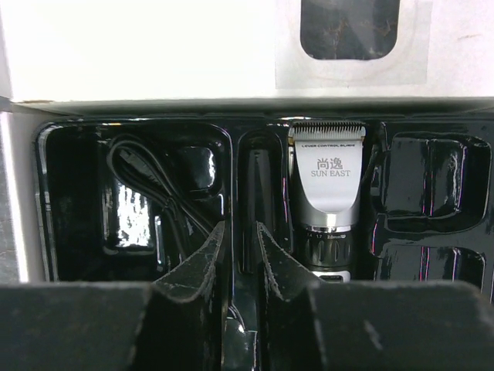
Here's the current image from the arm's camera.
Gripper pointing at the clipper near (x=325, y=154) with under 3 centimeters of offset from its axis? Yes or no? no
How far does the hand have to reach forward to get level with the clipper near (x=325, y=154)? 40 millimeters
